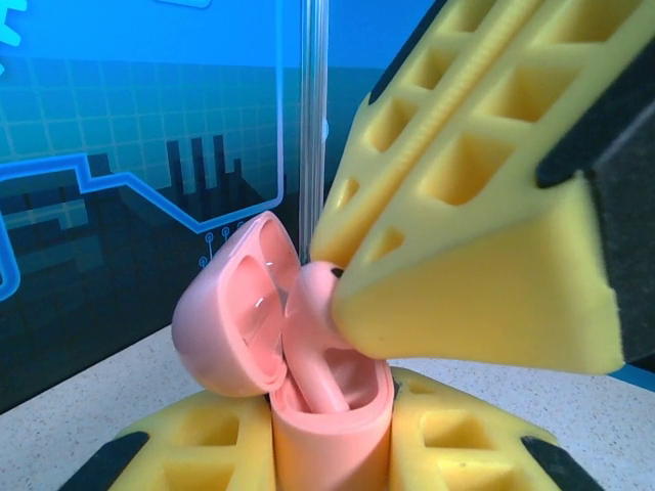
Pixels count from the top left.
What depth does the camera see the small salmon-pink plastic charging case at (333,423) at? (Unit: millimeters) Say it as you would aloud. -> Sixty-eight millimetres
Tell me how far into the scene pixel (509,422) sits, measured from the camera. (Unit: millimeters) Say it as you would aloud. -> Sixty-seven millimetres
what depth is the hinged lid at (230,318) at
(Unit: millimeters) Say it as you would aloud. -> Sixty-three millimetres
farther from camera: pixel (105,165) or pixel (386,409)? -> Pixel (105,165)
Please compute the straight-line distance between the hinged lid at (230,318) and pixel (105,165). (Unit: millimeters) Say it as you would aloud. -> Five hundred forty-six millimetres
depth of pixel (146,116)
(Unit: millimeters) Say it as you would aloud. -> Five hundred forty-nine millimetres
